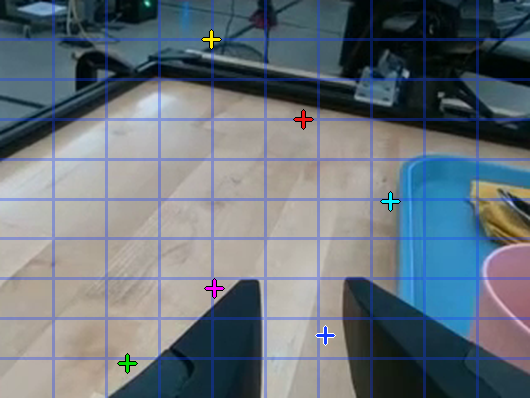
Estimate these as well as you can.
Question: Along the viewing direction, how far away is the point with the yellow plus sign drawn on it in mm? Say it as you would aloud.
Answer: Three thousand eight hundred thirty-eight millimetres.

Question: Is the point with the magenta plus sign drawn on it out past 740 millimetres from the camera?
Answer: No.

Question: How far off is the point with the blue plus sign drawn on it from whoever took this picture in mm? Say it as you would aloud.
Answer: Three hundred thirty-two millimetres.

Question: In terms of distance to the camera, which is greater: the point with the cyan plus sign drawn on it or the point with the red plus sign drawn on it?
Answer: The point with the red plus sign drawn on it.

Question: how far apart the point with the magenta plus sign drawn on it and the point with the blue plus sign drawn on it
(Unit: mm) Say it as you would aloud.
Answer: Seventy-eight millimetres.

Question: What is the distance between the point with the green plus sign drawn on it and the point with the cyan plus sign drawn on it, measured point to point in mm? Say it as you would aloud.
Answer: Three hundred one millimetres.

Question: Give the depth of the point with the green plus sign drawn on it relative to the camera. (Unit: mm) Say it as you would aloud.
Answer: Two hundred ninety millimetres.

